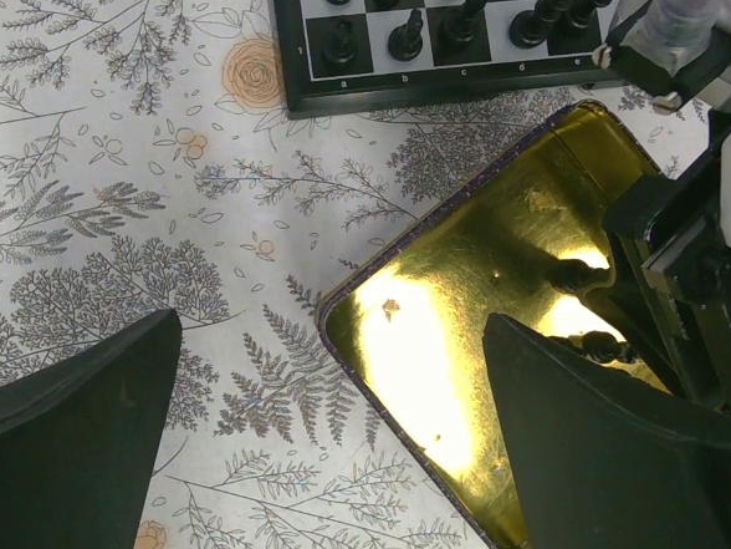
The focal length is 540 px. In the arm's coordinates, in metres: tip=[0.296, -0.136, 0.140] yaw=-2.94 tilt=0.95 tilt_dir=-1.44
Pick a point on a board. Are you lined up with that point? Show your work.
Board: pixel (446, 76)
Where the gripper would land if it went straight down: (312, 309)
Error right in the image: about 0.069 m
Error up in the image: about 0.121 m
Image right, in the arm's axes = (cos(yaw), sin(yaw)) = (cos(-2.94), sin(-2.94)) = (-0.980, -0.200)
Image up, in the arm's axes = (-sin(yaw), cos(yaw)) = (0.200, -0.980)
Move = error right * image right + error up * image up = 0.069 * (-0.980, -0.200) + 0.121 * (0.200, -0.980) = (-0.043, -0.132) m
New position = tip + move = (0.296, -0.136) + (-0.043, -0.132) = (0.253, -0.268) m
Length of the move = sqrt((-0.043)^2 + (-0.132)^2) = 0.139 m
Lined up (within 0.02 m)? 0.139 >= 0.02, so no
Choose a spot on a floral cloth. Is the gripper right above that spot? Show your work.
Floral cloth: pixel (73, 181)
Where the gripper would land if it went straight down: (312, 309)
Error right in the image: about -0.123 m
Error up in the image: about 0.066 m
Image right, in the arm's axes = (cos(yaw), sin(yaw)) = (cos(-2.94), sin(-2.94)) = (-0.980, -0.200)
Image up, in the arm's axes = (-sin(yaw), cos(yaw)) = (0.200, -0.980)
Move = error right * image right + error up * image up = -0.123 * (-0.980, -0.200) + 0.066 * (0.200, -0.980) = (0.134, -0.040) m
New position = tip + move = (0.296, -0.136) + (0.134, -0.040) = (0.430, -0.176) m
Length of the move = sqrt(0.134^2 + (-0.040)^2) = 0.140 m
Lined up (within 0.02 m)? 0.140 >= 0.02, so no
